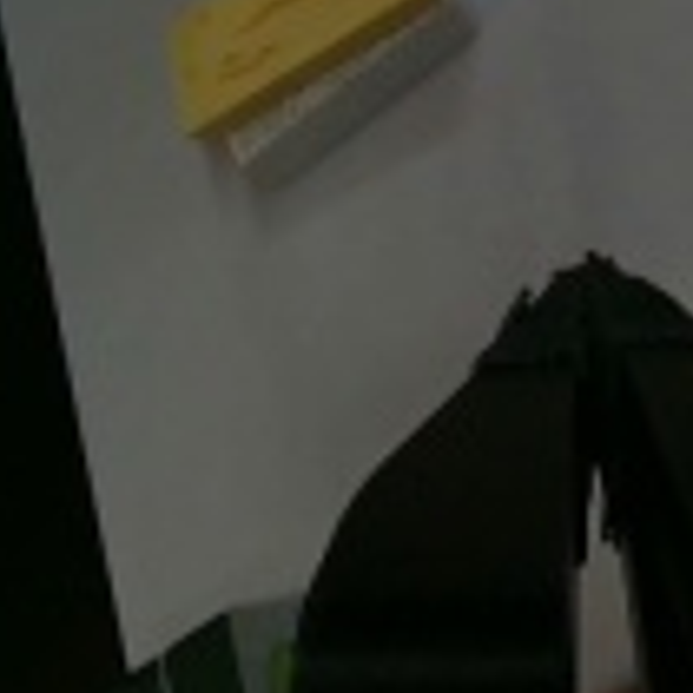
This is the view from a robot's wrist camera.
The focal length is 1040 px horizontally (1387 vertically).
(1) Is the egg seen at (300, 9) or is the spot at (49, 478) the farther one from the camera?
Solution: The spot at (49, 478) is farther.
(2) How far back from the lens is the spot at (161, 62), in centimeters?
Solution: I'd estimate 32.4 cm.
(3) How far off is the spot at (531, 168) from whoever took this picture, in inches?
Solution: Looks like 10.3 in.
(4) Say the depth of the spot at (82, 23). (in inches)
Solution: Somewhere near 13.4 in.
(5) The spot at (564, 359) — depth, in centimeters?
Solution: It's about 10.9 cm away.
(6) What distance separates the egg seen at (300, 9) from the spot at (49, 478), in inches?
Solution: Straight line: 5.3 in.
